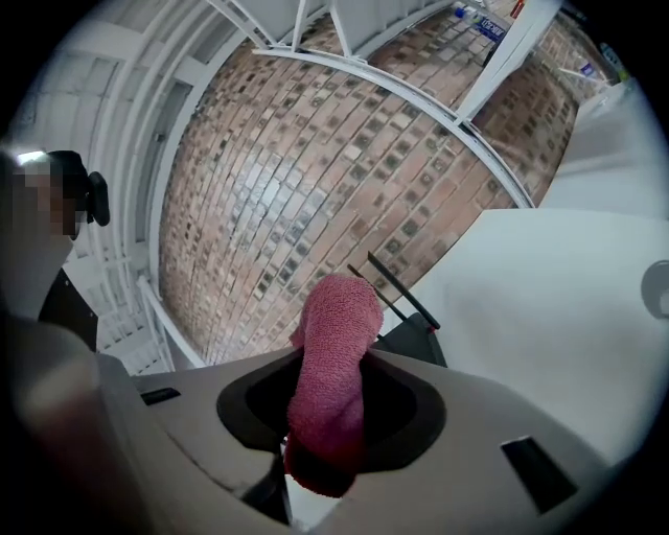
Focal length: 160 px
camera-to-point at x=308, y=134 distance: 19 inches
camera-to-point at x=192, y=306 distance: 41 inches
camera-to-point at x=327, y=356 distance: 3 inches
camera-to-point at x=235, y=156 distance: 23 inches
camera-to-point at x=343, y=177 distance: 20 inches
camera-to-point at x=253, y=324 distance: 33 inches
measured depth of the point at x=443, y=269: 17 inches
